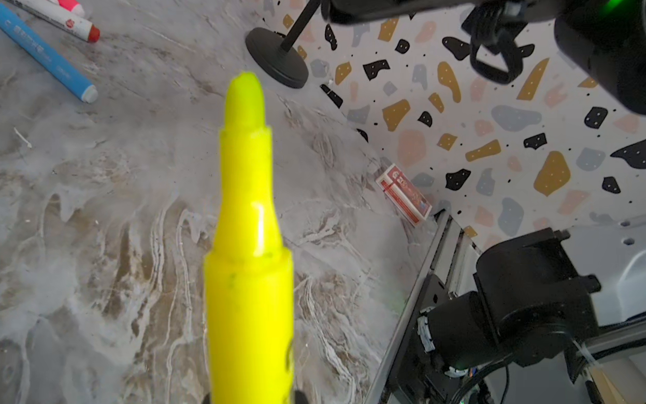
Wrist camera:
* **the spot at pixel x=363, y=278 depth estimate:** 15.6 inches
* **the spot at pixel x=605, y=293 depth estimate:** 12.0 inches
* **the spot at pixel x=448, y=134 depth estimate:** 25.5 inches
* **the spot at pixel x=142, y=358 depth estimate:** 7.7 inches
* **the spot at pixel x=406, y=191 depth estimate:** 22.1 inches
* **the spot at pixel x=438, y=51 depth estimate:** 24.4 inches
